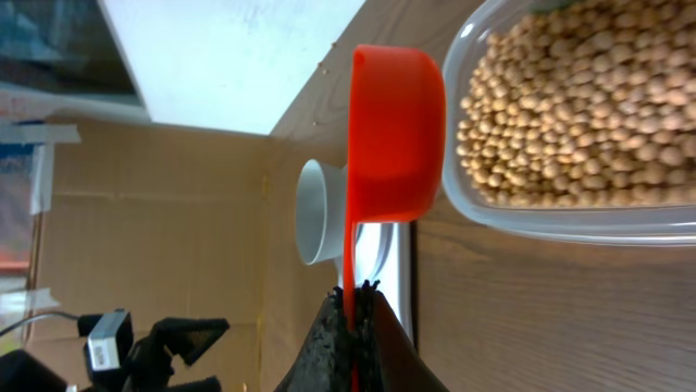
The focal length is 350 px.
How far away from the viewer does the spot at pixel (392, 160) sit? Tell me briefly.
Estimated at 97 mm.
Checking: how far is the spot at pixel (650, 69) from my camera right now? Tell me briefly.
136 mm or so.
For this photo, is the spot at pixel (37, 262) or the spot at pixel (496, 288) closer to the camera? Tell me briefly.
Pretty sure it's the spot at pixel (496, 288).
closer to camera: the spot at pixel (413, 326) or the spot at pixel (90, 156)? Tell me briefly.
Looks like the spot at pixel (413, 326).
Estimate depth: the spot at pixel (95, 259). Tell me briefly.
It's 988 mm away.
